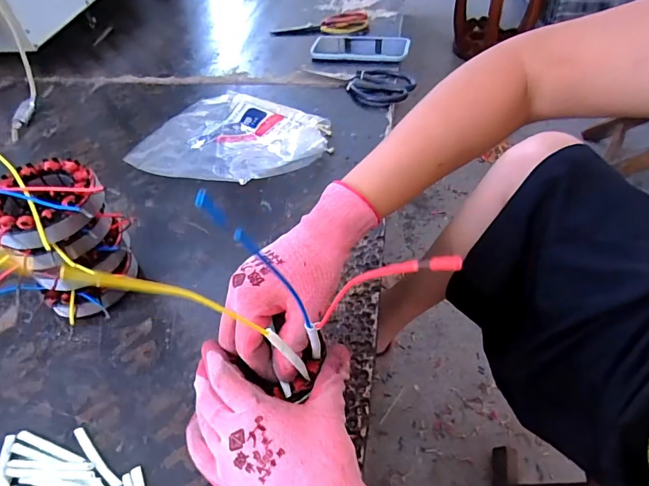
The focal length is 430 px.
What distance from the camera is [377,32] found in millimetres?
795

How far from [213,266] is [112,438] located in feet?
0.611

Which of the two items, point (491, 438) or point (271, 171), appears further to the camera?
point (491, 438)

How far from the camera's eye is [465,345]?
0.963 meters

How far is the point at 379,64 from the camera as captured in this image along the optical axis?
71.0cm

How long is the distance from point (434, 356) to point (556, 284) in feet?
1.662

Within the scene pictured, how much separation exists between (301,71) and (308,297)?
52.8 centimetres

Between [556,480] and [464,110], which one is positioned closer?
[464,110]

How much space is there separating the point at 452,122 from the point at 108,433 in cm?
36.0

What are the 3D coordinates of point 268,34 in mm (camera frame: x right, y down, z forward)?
(-111, -411, 839)

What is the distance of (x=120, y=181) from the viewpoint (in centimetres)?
56.1

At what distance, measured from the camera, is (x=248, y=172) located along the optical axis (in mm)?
453

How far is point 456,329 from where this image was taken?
3.242 feet

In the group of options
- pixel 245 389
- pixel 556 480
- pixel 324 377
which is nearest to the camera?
pixel 245 389

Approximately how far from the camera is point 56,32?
31.35 inches

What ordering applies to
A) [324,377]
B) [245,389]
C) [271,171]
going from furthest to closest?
1. [271,171]
2. [324,377]
3. [245,389]

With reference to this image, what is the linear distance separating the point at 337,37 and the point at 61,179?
579mm

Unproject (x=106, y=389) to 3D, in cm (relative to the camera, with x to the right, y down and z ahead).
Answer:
(-18.1, 12.1, 35.3)

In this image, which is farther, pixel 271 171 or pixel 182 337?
pixel 271 171

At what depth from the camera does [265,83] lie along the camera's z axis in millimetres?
692

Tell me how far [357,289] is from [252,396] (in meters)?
0.162

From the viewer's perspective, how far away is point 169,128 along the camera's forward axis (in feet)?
2.001

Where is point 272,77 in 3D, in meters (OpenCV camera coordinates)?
(-0.086, -0.276, 0.708)
